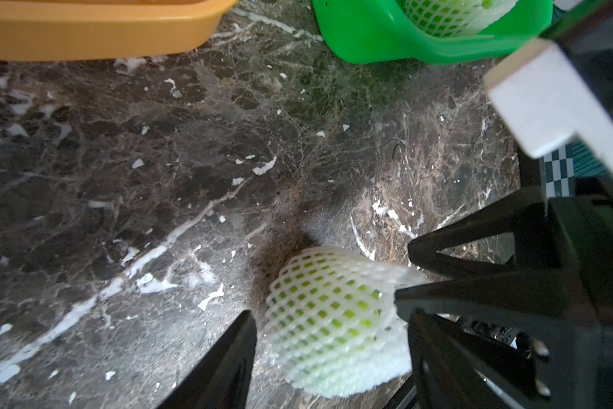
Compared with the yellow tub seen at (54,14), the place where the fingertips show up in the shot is lower.
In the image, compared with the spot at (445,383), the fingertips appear higher.
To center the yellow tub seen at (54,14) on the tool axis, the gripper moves 0.10 metres left and 0.10 metres up.
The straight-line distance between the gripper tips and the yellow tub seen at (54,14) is 0.15 metres.
